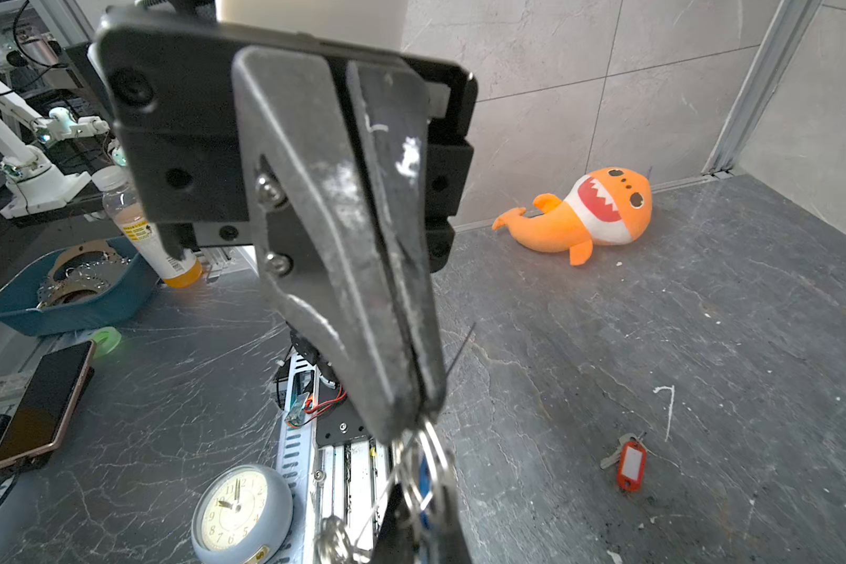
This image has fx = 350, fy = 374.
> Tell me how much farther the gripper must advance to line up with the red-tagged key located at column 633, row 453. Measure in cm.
19.6
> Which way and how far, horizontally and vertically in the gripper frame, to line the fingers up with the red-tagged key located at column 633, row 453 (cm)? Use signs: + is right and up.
[22.1, -21.1]
